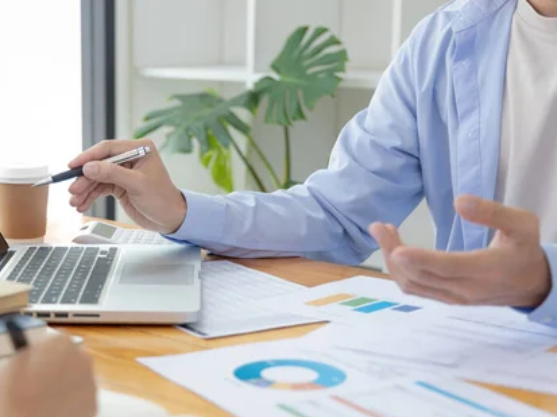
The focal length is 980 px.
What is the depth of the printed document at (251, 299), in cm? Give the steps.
Edges: (202, 279), (323, 320)
Actual size: about 15.5 cm
Size in pixels = sqrt((323 - 202)^2 + (320 - 279)^2) = 128 px
Distance from the camera = focal length * actual size / size in pixels = 980 * 15.5 / 128 = 118.7 cm
